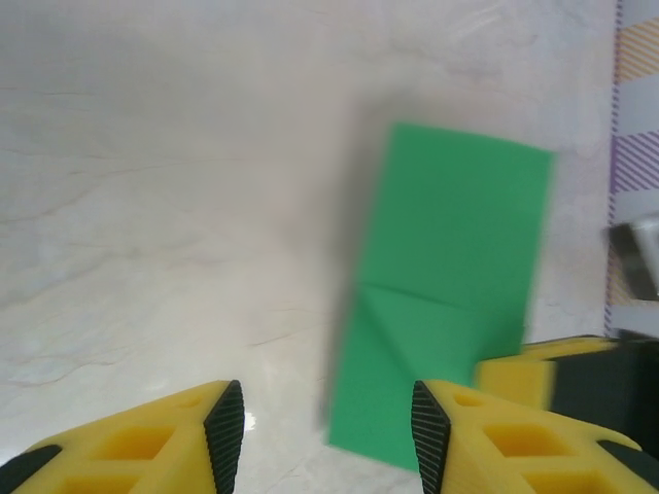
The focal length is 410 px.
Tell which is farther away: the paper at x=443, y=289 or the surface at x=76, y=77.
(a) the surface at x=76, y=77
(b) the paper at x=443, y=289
b
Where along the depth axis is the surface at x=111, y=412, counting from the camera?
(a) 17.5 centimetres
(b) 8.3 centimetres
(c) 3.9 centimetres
a
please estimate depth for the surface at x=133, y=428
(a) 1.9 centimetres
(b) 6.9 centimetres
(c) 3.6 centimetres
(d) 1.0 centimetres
b
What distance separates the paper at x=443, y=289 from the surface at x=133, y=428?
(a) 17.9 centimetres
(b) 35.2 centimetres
a
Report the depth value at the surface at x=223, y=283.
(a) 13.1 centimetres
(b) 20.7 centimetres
b
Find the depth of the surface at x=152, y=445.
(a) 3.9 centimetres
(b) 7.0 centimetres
b
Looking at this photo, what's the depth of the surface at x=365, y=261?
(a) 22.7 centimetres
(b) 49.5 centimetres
a
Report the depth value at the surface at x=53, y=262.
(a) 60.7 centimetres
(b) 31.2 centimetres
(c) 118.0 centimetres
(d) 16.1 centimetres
d
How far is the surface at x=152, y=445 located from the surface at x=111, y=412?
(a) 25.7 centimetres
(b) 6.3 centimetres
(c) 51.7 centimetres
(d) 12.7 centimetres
d
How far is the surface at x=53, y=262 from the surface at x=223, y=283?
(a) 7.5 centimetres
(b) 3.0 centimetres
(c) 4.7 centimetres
a
